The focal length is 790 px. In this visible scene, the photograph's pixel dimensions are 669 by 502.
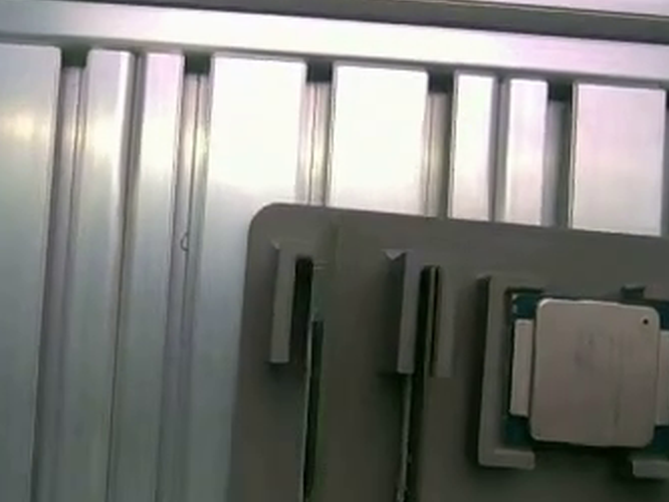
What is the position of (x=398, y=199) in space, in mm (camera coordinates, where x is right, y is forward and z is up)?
(20, 261, 16)

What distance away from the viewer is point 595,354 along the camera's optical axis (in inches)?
9.46

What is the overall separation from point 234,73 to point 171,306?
3.08 inches

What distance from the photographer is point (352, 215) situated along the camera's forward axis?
25.3 centimetres

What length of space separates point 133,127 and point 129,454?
0.105 m

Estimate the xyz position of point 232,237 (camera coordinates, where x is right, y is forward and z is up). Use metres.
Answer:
(-0.033, 0.252, 0.004)

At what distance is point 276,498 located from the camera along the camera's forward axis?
23.7 cm

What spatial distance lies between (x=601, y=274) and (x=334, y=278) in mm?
85

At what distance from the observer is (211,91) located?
0.851ft

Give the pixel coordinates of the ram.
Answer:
(312,434)

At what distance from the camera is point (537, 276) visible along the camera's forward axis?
0.831ft

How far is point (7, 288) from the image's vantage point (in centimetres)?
24.3

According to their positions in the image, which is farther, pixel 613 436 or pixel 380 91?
pixel 380 91

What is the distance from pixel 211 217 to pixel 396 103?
0.233 ft

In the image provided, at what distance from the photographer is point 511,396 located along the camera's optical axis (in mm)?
238

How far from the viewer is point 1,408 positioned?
237 mm

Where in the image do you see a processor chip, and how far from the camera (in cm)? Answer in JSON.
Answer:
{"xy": [593, 374], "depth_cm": 23.9}

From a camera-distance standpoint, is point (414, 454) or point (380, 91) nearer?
point (414, 454)
